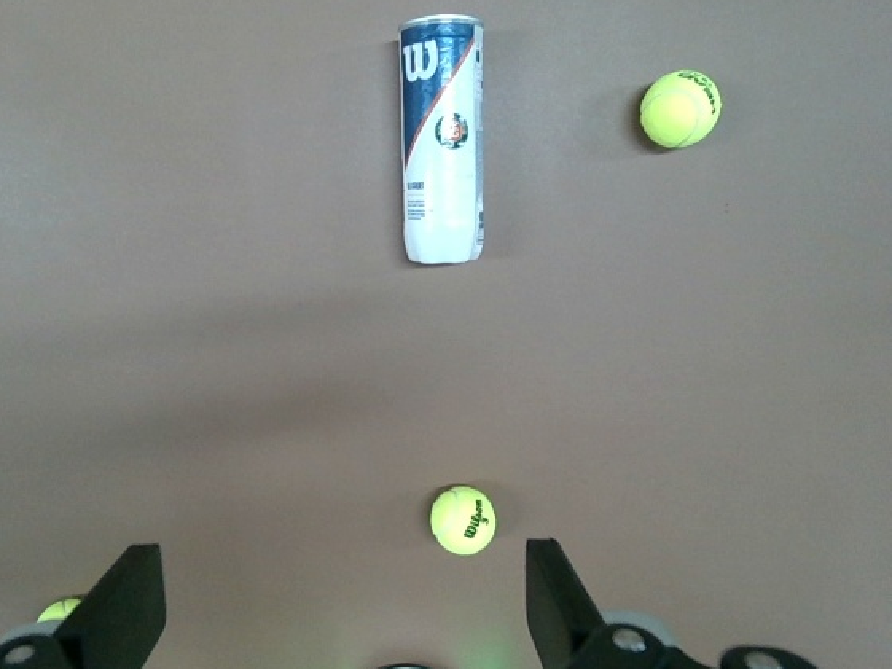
How far in front of the end effector tip, along its axis, is the tennis can at column 443, row 139 (metres)?
I'd say 0.398 metres.
Which direction, left or right, aligns the end effector with the tennis can at column 443, row 139?
Right, judging by the image.
up or down, tool frame, gripper line to the tennis can at column 443, row 139, how far
(Unit: metres)
Just 0.178 metres up.
